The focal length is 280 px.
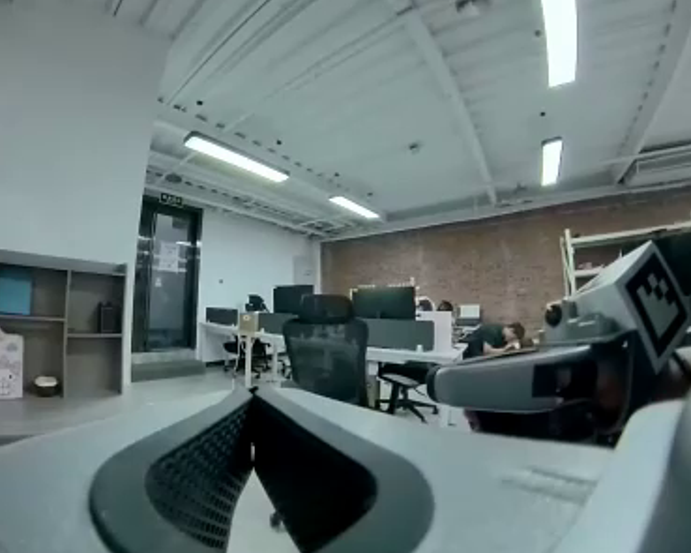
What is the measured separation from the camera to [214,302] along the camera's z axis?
13.446 ft

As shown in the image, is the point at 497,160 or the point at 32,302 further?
the point at 497,160

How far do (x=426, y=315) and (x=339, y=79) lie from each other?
2.038m

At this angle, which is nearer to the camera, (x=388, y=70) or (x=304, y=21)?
(x=304, y=21)

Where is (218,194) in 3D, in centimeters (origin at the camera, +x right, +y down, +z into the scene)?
(-190.3, -127.4, 388.0)

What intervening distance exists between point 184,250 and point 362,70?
3.447 m

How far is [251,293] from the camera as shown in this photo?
4717mm

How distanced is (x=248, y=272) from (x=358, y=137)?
115.71 inches

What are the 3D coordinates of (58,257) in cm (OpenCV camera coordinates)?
(-121.2, -5.8, 80.8)

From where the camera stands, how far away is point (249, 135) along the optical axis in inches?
104.82

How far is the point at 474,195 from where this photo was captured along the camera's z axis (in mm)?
4603

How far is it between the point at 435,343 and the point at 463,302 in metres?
2.806

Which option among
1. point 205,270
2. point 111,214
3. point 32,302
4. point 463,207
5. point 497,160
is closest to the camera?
point 32,302

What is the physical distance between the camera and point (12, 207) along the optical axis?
0.615m

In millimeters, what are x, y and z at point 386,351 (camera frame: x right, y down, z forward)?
(336, 590, 2291)

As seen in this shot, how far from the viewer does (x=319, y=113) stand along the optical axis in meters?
2.440

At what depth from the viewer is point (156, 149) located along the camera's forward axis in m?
2.442

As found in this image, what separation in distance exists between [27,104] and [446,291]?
17.968 feet

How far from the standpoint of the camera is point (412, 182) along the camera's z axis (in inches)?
160.75

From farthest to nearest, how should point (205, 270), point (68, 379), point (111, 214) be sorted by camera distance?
point (205, 270), point (111, 214), point (68, 379)

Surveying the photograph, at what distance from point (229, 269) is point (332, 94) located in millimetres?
3194

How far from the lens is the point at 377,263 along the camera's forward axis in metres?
5.605

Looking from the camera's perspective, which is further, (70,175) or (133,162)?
(133,162)
